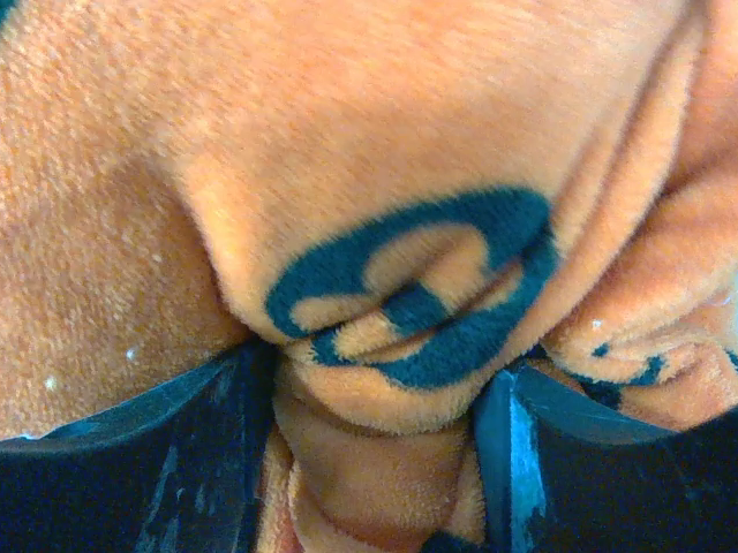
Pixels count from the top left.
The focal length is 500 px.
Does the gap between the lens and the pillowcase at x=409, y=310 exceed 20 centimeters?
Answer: No
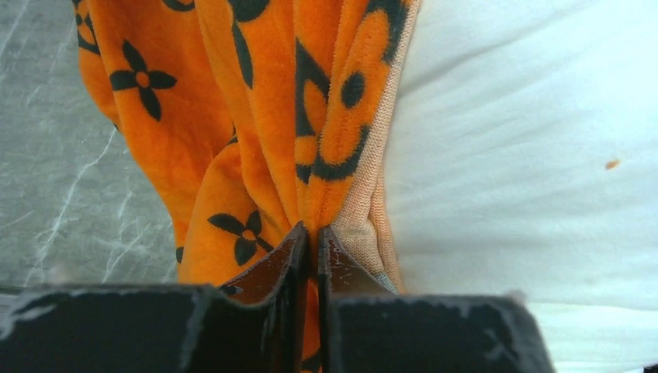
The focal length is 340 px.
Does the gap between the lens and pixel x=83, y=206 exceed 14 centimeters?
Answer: Yes
